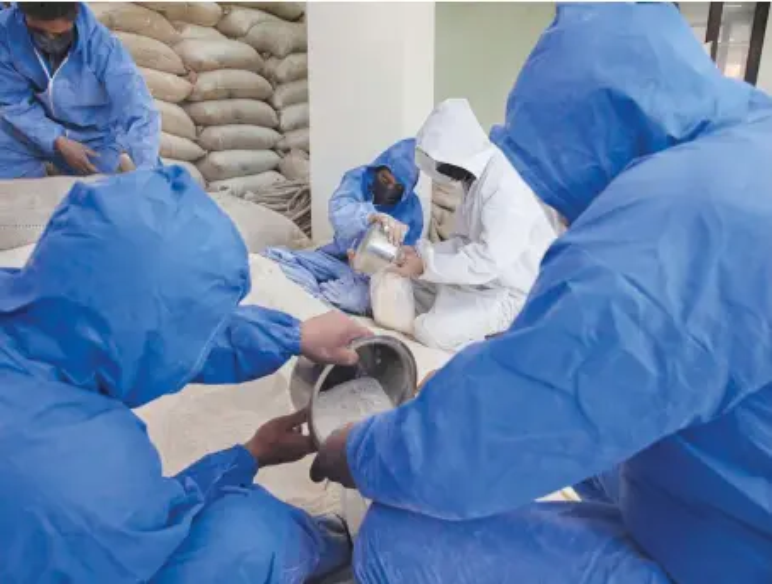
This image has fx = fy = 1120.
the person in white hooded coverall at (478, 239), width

0.53 meters

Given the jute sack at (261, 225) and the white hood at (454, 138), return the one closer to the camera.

the white hood

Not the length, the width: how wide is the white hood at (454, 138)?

0.27 meters

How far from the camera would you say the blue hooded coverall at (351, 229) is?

4.34 meters

